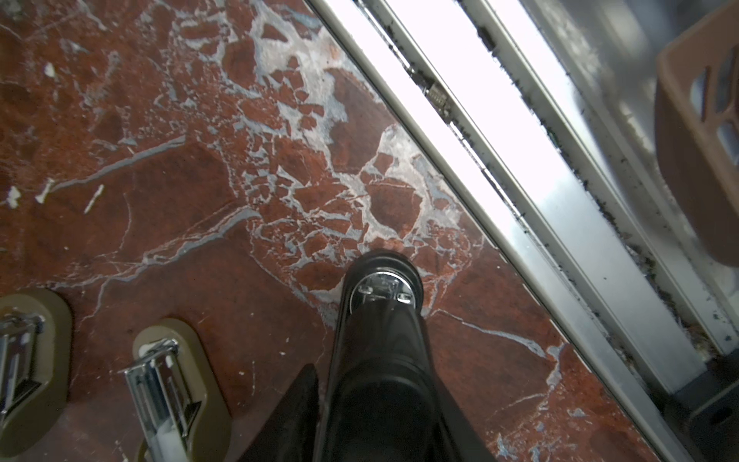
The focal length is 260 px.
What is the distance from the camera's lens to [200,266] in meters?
0.121

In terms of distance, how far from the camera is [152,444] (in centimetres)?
11.2

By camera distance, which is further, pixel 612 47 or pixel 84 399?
pixel 84 399

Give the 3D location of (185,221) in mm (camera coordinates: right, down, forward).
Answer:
(-83, -3, 118)

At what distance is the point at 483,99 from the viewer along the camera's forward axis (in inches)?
4.31

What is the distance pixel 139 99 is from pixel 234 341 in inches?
4.29

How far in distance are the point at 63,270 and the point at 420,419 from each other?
0.553ft

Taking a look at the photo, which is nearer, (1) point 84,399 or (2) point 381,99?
(2) point 381,99

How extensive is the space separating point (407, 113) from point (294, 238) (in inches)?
2.81

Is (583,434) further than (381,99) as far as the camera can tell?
Yes

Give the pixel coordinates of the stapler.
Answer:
[382,340]

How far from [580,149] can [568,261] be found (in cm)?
4.8

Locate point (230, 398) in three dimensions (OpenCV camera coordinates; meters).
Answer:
(-0.071, 0.081, 0.132)

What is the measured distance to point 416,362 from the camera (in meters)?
0.064

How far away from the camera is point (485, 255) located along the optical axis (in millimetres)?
120

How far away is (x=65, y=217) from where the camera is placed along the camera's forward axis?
11.7 centimetres

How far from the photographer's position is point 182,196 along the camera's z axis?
11.6cm

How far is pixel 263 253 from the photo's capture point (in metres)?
0.120
